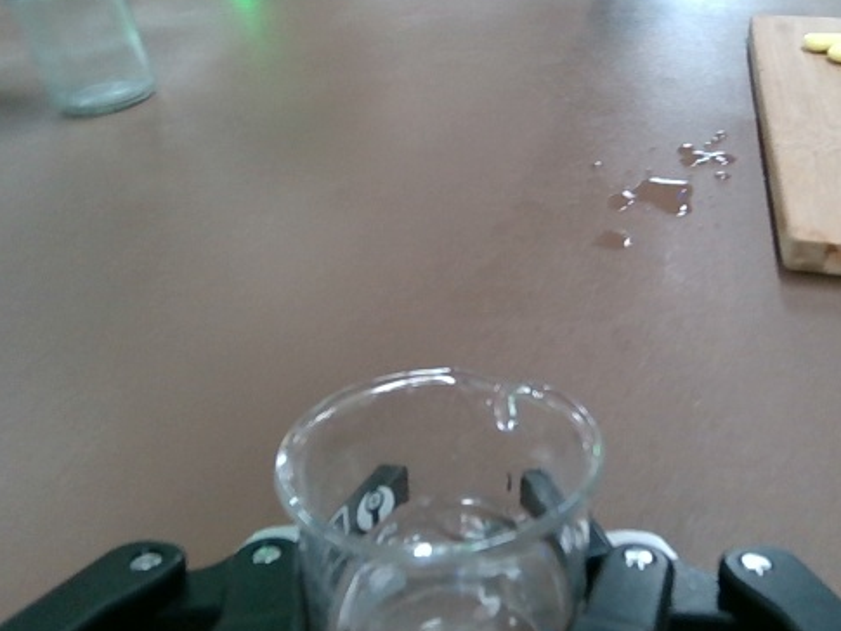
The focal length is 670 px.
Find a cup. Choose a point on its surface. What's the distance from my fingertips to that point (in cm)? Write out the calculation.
Where the fingertips would meet: at (469, 498), depth: about 16.4 cm
Cup: at (434, 486), depth: about 15.9 cm
Forward = object depth - fingertip depth = 15.9 - 16.4 = -0.5 cm
Right of the fingertips: about -0.8 cm
Down from the fingertips: about -0.5 cm
Total distance = sqrt(forward^2 + right^2 + down^2) = sqrt((-0.5)^2 + (-0.8)^2 + (-0.5)^2) = 1.1 cm
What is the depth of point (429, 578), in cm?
10.8
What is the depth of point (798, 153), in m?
0.344
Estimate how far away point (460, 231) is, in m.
0.331
